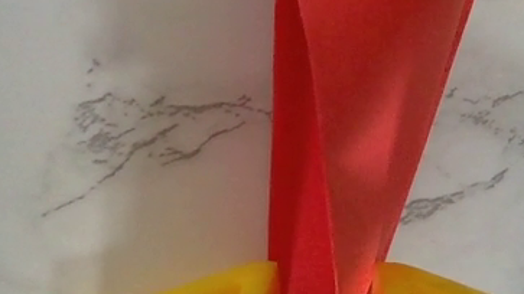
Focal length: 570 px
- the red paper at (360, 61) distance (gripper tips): 3.9 centimetres
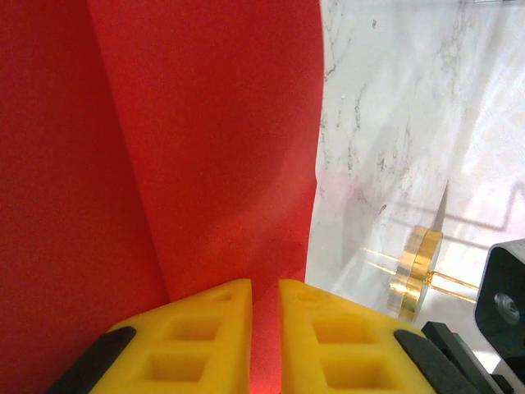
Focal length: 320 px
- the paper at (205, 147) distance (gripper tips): 4.8 centimetres
